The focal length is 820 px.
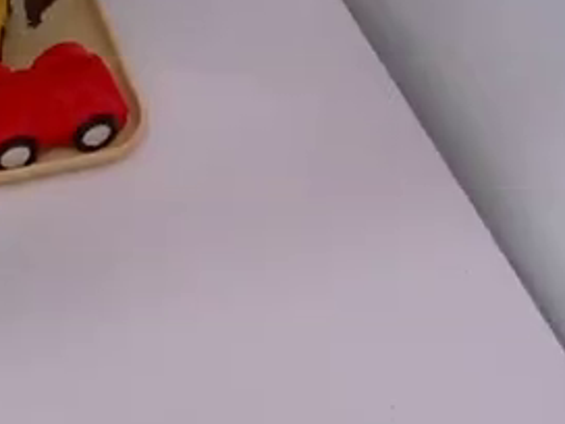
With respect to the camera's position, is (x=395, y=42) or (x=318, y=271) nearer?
(x=318, y=271)

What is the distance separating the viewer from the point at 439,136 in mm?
574

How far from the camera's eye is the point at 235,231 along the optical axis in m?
0.461

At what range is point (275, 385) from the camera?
41.3cm

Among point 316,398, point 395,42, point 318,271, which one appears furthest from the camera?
point 395,42

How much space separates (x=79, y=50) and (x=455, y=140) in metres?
0.252

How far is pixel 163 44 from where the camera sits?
1.740 feet

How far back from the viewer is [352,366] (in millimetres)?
431

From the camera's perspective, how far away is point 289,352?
42.7 centimetres

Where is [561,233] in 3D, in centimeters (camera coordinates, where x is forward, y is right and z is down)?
(49.8, 15.9, 1.4)

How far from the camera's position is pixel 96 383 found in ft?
1.272

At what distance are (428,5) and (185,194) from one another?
21.6 centimetres

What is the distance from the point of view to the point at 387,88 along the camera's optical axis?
56.0 cm

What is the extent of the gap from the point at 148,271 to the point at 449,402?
0.565ft

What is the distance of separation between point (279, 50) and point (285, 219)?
0.136m

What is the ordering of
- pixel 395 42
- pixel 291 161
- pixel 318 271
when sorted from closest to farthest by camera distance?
1. pixel 318 271
2. pixel 291 161
3. pixel 395 42

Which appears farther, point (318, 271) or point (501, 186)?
point (501, 186)

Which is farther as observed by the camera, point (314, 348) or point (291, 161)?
point (291, 161)

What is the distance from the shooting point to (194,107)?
507 millimetres

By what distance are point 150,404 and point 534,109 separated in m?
0.280

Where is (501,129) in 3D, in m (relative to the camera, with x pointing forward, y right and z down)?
(0.525, 0.131, -0.049)

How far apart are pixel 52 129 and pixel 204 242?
0.104 m

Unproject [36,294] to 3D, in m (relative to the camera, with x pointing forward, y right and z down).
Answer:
(0.406, -0.127, 0.042)
